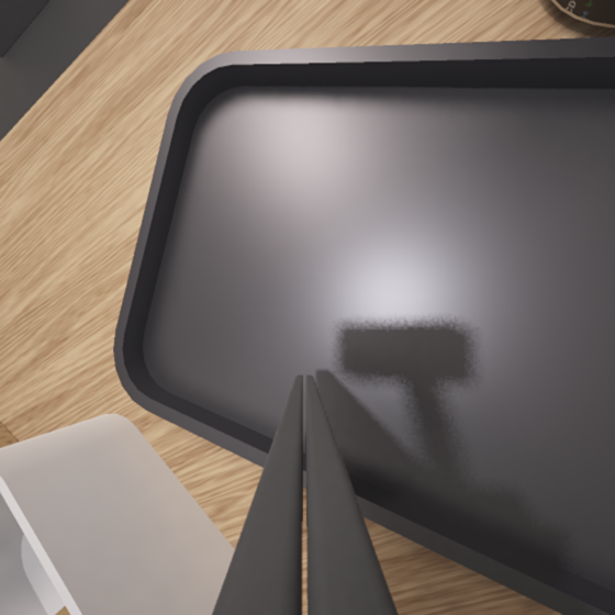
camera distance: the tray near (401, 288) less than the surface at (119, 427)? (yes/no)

yes

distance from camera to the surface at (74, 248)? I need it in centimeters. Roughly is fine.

approx. 19 centimeters

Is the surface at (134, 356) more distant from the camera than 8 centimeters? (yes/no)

yes

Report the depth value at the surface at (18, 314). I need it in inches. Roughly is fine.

approx. 8 inches

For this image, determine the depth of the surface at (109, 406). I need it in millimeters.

approx. 172 millimeters

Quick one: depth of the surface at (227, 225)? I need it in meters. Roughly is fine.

approx. 0.15 meters

